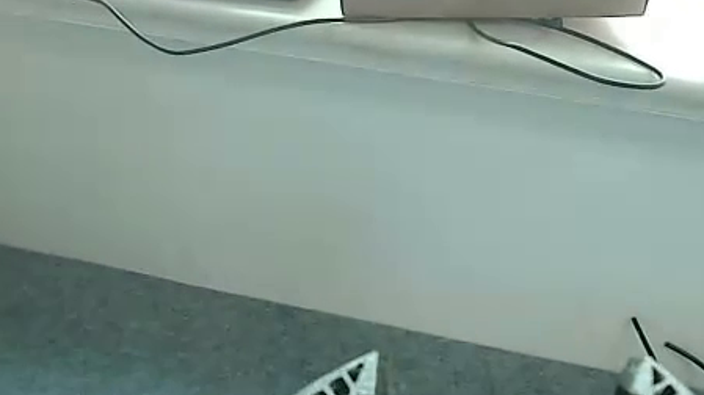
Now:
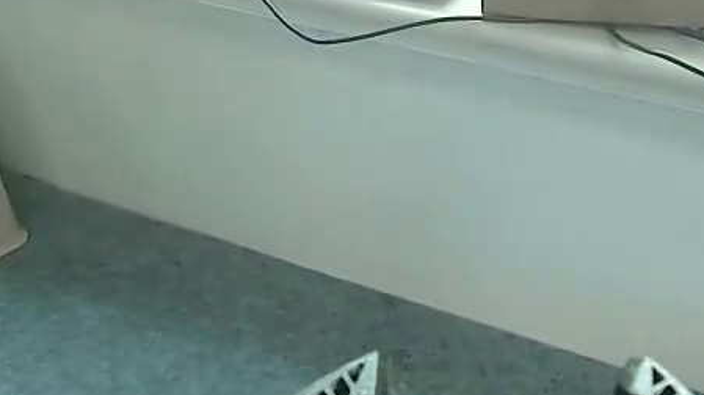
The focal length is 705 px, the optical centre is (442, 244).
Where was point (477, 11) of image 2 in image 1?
[337, 13]
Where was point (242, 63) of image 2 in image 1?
[101, 79]
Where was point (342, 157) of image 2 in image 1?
[220, 169]
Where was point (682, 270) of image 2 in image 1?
[565, 252]
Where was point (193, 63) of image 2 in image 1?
[49, 82]
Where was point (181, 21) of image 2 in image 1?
[30, 38]
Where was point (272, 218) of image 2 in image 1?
[152, 238]
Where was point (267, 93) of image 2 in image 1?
[132, 108]
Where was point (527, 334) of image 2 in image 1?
[426, 330]
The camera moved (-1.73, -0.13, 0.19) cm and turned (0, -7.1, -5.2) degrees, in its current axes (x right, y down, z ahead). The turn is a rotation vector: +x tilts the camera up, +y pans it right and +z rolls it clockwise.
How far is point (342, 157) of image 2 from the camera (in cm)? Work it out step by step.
Same point in image 1: (220, 169)
Lens distortion: small
With the camera's turn undone = (220, 169) rotated by (0, 7.1, 5.2) degrees = (320, 156)
Disparity in x = 320 − 342 = -22 px
Pixels from centre = 320 − 442 = -122 px
Depth = (focal length × move right − pixels from centre × move ahead) ÷ disparity = (705 × (-1.73) − (-122) × 0.19) ÷ (-22) = (-1219.65 − (-23.18)) ÷ (-22) = -1196.47 ÷ (-22) = 54.4 cm
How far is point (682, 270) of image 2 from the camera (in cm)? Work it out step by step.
Same point in image 1: (565, 252)
Lens distortion: small
With the camera's turn undone = (565, 252) rotated by (0, 7.1, 5.2) degrees = (656, 268)
Disparity in x = 656 − 682 = -26 px
Pixels from centre = 656 − 442 = 214 px
Depth = (focal length × move right − pixels from centre × move ahead) ÷ disparity = (705 × (-1.73) − 214 × 0.19) ÷ (-26) = (-1219.65 − 40.66) ÷ (-26) = -1260.31 ÷ (-26) = 48.5 cm
